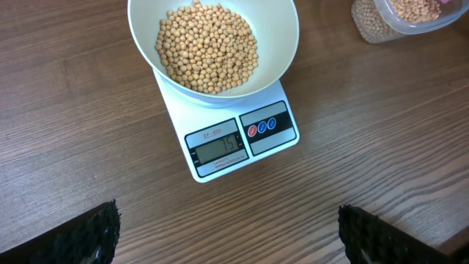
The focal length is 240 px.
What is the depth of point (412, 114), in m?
0.387
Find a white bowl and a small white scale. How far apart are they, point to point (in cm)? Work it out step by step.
White bowl: pixel (271, 15), depth ≈ 27.7 cm
Small white scale: pixel (231, 135), depth ≈ 29.9 cm
Offset in the image plane ≈ 14.7 cm
Depth offset = 29.9 − 27.7 = 2.2 cm
Distance = √(offset in the image plane² + depth offset²) = √(14.7² + 2.2²) = 14.9 cm
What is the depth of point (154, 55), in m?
0.252
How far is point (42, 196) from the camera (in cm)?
26.2
